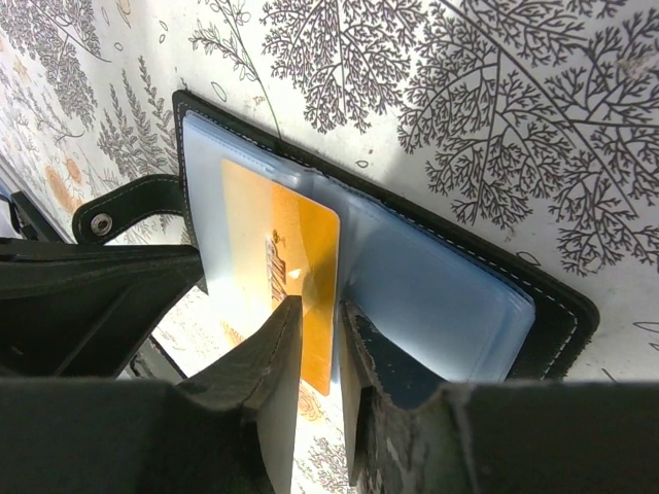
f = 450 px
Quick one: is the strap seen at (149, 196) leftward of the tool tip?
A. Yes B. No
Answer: A. Yes
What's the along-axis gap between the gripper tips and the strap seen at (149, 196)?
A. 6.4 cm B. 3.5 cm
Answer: A. 6.4 cm
